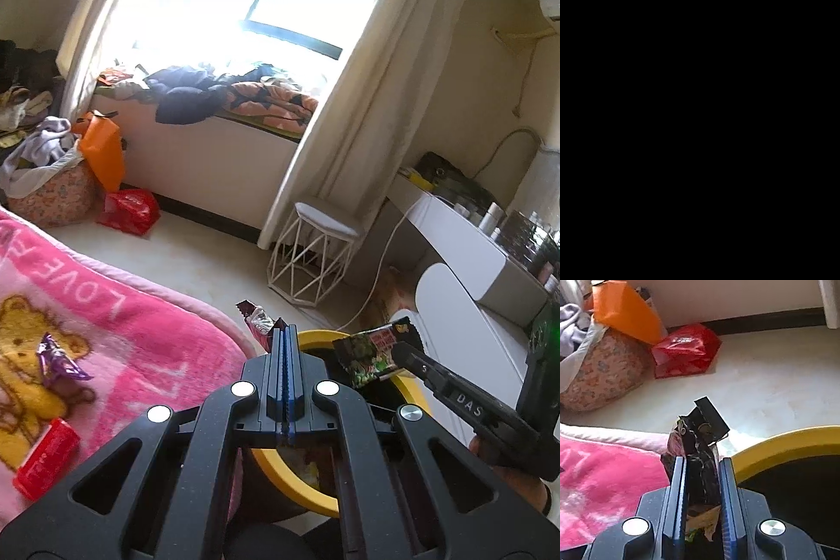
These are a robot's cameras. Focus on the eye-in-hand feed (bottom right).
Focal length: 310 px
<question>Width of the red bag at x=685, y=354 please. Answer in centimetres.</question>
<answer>35.2 cm, roughly.</answer>
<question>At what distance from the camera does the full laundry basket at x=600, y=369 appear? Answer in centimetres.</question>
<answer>The camera is 147.2 cm from the full laundry basket at x=600, y=369.</answer>
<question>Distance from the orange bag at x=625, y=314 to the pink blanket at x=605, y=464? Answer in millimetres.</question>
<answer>Estimated: 1227 mm.</answer>
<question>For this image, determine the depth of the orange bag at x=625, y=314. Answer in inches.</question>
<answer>58.2 in.</answer>
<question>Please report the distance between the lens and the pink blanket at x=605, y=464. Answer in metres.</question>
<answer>It's roughly 0.382 m from the lens.</answer>
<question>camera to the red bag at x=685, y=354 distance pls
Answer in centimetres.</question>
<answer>Looks like 149.8 cm.</answer>
